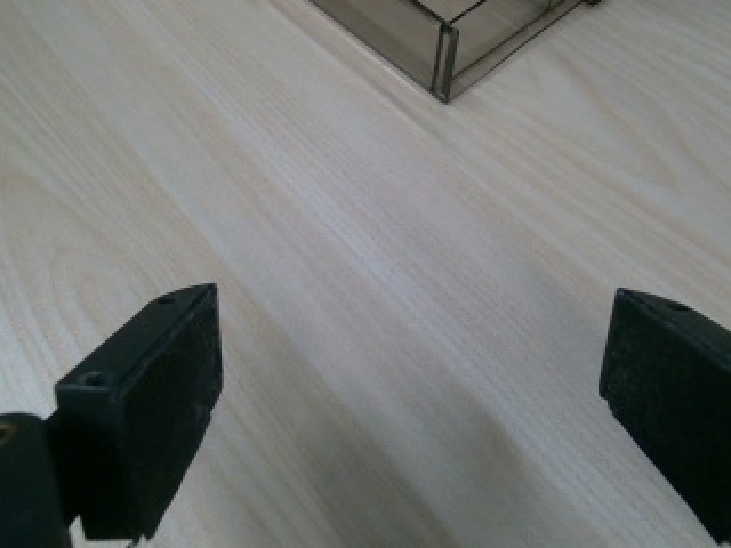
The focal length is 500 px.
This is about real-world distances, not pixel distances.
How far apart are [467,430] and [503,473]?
14 mm

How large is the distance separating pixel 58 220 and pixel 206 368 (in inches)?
4.07

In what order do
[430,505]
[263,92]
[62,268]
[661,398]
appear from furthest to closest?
[263,92], [62,268], [430,505], [661,398]

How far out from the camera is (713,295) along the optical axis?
0.15 metres

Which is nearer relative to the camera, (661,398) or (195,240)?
(661,398)

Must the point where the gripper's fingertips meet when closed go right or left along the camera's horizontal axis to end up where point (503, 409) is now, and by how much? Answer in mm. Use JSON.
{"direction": "right", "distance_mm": 29}

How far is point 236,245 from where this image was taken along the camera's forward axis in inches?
6.03

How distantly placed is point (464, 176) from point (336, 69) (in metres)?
0.07

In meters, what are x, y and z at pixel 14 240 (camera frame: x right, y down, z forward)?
(-0.109, -0.010, 0.152)

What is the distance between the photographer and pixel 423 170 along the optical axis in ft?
0.55

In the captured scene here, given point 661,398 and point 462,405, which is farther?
point 462,405

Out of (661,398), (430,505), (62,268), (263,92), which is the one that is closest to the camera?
(661,398)

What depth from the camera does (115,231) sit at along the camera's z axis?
6.09 inches

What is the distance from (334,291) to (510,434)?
6.2 cm

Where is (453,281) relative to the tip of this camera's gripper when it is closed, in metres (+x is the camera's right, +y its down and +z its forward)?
(0.018, -0.004, 0.037)

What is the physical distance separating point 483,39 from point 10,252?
0.17 meters

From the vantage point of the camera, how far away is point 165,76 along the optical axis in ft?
0.60

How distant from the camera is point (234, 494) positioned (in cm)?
12.3

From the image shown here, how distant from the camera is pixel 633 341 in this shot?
8.9 cm

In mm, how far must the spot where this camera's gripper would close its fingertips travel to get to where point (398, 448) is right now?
42

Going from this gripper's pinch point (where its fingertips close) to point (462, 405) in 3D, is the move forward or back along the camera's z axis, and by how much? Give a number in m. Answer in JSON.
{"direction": "forward", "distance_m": 0.021}

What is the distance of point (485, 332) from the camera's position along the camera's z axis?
143 millimetres

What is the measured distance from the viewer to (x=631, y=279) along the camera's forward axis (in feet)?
0.49

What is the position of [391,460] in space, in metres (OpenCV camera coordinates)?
(0.007, 0.048, 0.127)

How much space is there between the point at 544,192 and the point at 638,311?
0.278 ft

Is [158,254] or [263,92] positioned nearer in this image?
[158,254]

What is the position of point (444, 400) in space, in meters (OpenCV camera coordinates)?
(0.021, 0.034, 0.134)
